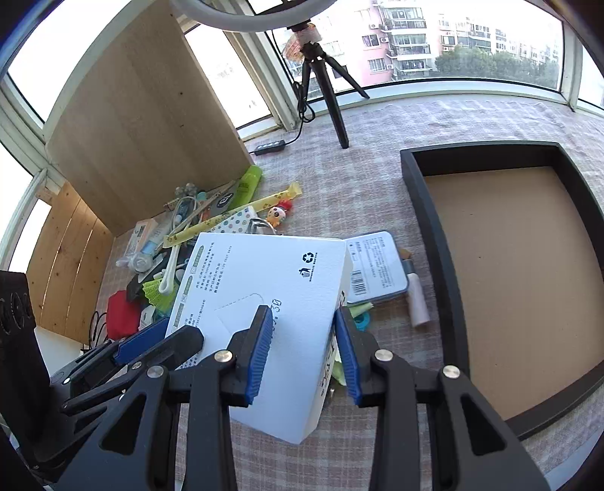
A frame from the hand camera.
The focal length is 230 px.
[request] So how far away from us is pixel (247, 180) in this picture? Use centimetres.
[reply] 36.3 centimetres
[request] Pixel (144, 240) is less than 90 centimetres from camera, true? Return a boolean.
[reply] true
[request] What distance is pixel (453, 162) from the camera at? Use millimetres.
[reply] 241 millimetres
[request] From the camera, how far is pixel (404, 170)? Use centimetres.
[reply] 26.3 centimetres
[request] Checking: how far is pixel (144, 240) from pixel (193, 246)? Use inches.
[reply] 5.2 inches
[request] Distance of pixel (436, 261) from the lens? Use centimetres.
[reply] 19.3 centimetres
